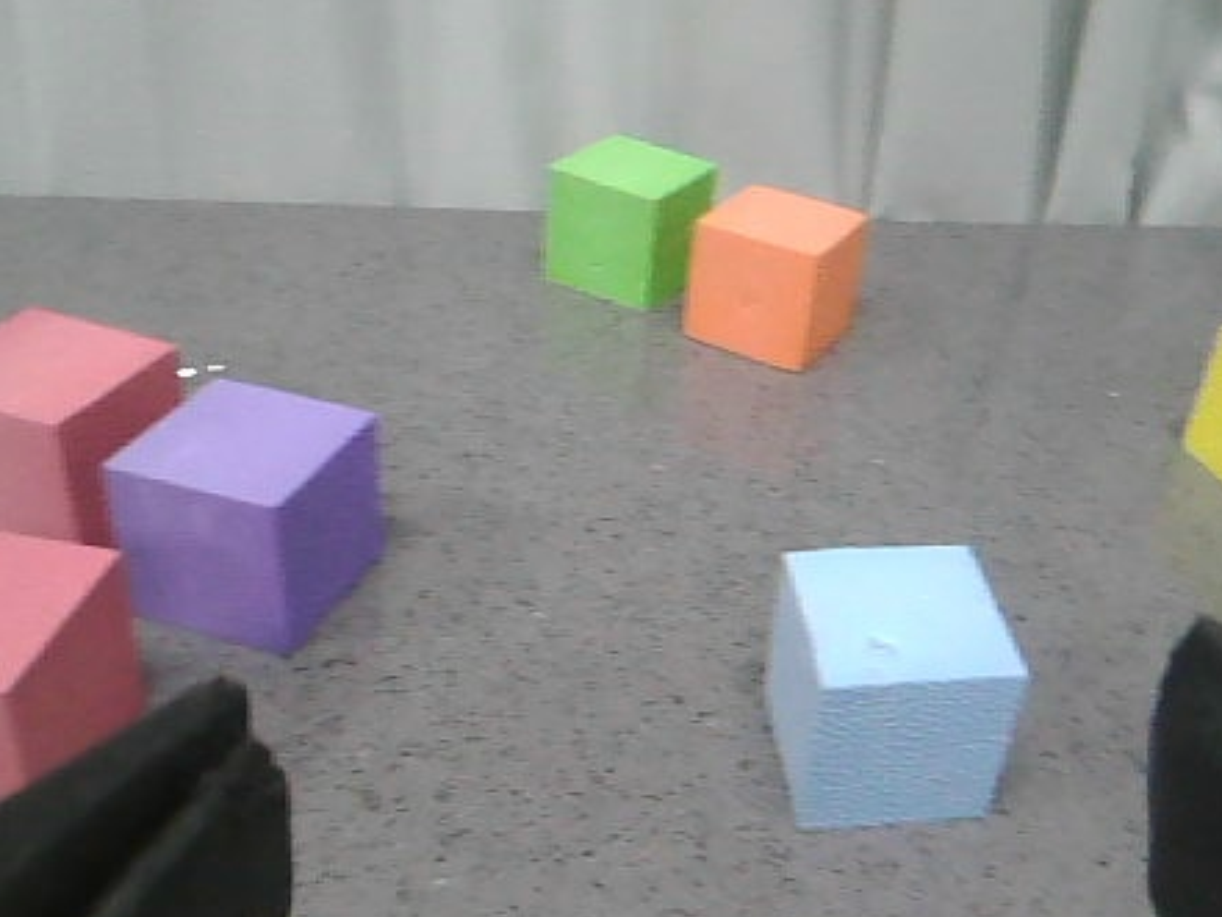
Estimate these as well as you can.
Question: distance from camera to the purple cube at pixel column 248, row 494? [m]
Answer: 0.413 metres

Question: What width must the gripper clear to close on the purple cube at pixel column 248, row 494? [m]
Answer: 0.093 metres

